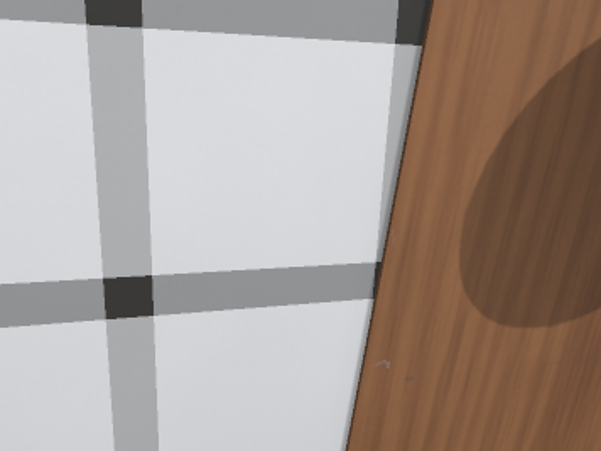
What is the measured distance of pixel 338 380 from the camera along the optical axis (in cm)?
14.0

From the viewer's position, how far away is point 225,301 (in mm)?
128

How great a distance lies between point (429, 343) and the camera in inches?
5.55

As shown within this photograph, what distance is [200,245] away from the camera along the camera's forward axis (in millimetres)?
123

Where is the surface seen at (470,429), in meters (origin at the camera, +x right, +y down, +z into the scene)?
(0.039, 0.048, 0.152)

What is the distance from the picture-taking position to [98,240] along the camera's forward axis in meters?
0.119

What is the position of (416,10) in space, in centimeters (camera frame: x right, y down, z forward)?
(2.0, -3.8, 11.7)

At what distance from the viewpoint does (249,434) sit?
140mm

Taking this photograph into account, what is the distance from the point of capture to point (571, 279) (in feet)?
0.473

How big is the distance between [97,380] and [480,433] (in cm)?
8.5

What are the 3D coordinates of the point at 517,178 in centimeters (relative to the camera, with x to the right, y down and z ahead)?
(4.4, -1.0, 13.2)

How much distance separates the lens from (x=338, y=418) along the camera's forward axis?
0.144 metres

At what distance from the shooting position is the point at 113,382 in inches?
5.07
